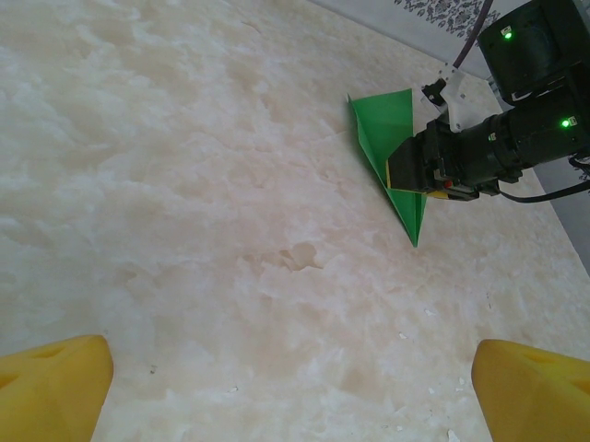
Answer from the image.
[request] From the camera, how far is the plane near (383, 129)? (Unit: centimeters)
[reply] In this image, the depth of the plane near (383, 129) is roughly 42.6 centimeters.
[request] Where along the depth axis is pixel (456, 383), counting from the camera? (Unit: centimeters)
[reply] From the lens, pixel (456, 383) is about 36.0 centimeters away.
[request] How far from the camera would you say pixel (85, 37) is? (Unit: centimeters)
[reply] The range from the camera to pixel (85, 37) is 32.3 centimeters.
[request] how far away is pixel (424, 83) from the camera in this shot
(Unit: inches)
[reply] The estimated depth of pixel (424, 83) from the camera is 24.9 inches.
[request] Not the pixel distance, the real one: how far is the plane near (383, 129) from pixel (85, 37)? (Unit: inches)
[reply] In the real scene, the plane near (383, 129) and pixel (85, 37) are separated by 12.5 inches, point to point.
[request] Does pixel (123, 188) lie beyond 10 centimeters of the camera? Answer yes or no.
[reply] yes
